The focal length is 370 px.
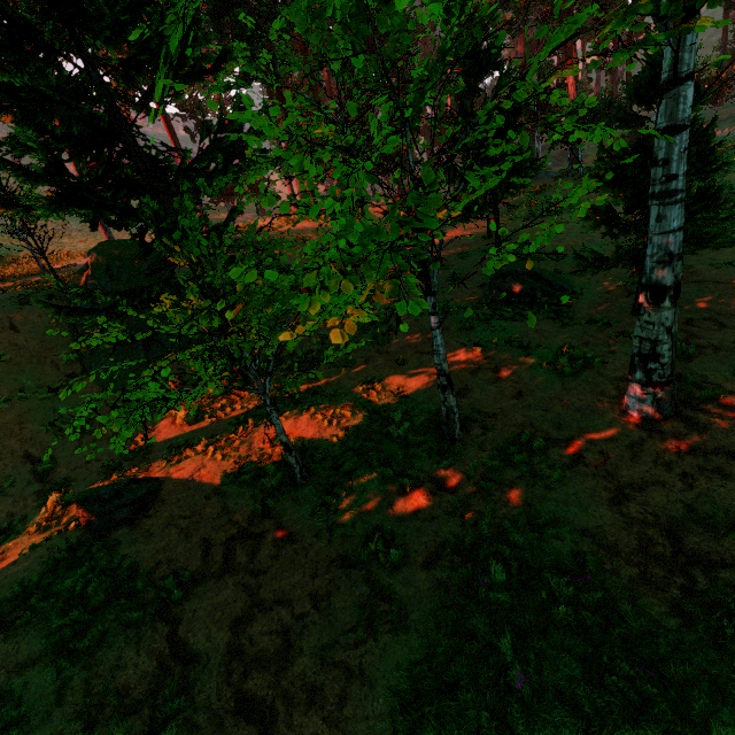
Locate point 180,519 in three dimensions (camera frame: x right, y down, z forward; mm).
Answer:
(-3707, 3023, 7301)

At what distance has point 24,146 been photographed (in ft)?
30.4

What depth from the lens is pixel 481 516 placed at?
19.6 feet

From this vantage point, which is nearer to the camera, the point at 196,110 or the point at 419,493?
the point at 419,493

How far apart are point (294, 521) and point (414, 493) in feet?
7.56

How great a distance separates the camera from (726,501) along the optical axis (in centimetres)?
515

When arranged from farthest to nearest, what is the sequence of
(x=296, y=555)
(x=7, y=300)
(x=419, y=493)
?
(x=7, y=300) > (x=419, y=493) > (x=296, y=555)

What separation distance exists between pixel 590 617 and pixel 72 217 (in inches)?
2208

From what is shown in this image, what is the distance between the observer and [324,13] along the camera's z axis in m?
4.83

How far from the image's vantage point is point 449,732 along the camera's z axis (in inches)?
154

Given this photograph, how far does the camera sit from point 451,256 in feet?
69.2

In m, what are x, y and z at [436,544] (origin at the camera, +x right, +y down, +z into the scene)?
(1.09, 2.79, 5.78)

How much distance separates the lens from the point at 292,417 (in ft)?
32.5

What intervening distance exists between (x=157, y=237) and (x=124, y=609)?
275 inches

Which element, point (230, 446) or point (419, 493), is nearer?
point (419, 493)

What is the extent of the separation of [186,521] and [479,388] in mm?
6971

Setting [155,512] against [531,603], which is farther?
[155,512]

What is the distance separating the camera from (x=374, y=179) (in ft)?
9.45

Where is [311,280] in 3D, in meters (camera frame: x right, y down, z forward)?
(-0.54, -0.84, 3.55)

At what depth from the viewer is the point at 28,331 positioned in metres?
13.0

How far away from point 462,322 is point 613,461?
236 inches

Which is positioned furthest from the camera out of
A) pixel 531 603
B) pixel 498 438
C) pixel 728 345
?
pixel 728 345

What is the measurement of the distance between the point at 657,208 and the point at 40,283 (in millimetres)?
23850
